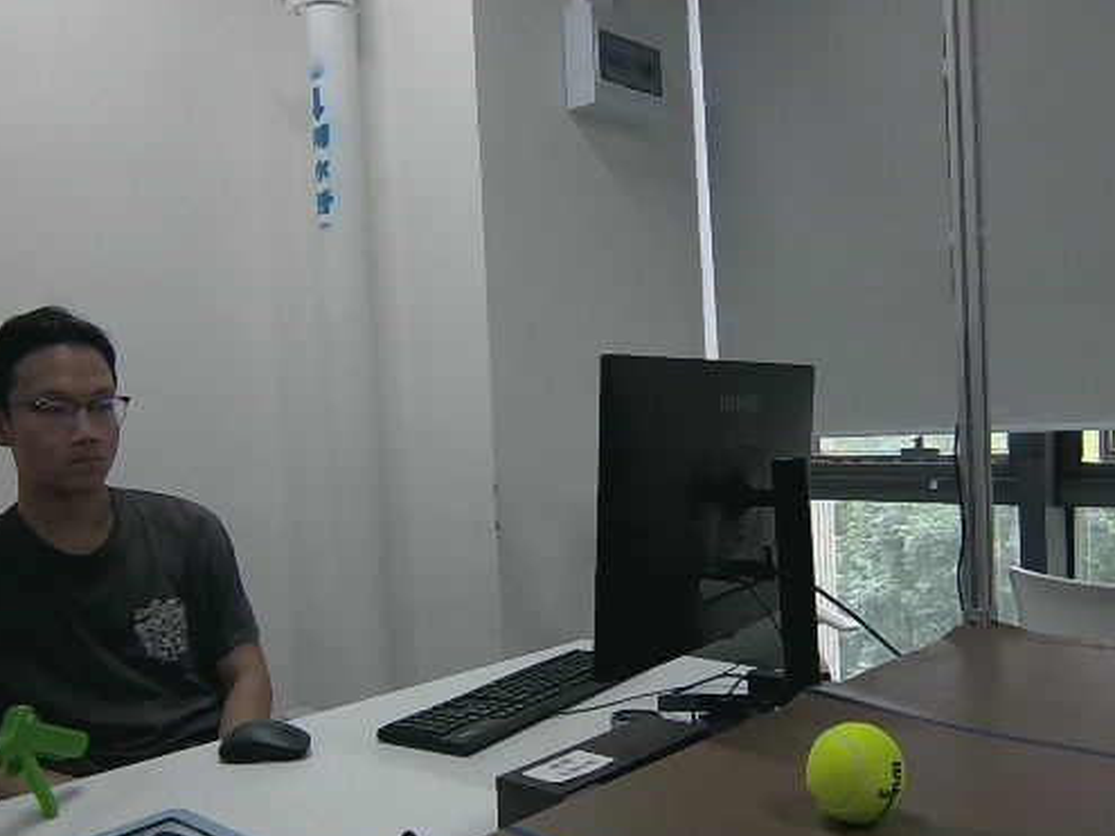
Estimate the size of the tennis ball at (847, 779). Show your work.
True size ~ 6.9 cm
Edges: (820, 807), (890, 737)
Apparent size = sqrt((890 - 820)**2 + (807 - 737)**2) = 99 px
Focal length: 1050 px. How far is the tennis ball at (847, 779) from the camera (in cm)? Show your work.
Depth = focal length * true size / apparent size = 1050 * 6.9 / 99 = 73.2 cm
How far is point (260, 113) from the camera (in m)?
2.595
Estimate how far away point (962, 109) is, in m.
1.275
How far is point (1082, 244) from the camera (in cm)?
231.7
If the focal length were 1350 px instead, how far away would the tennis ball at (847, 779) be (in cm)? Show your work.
Depth = focal length * true size / apparent size = 1350 * 6.9 / 99 = 94.1 cm
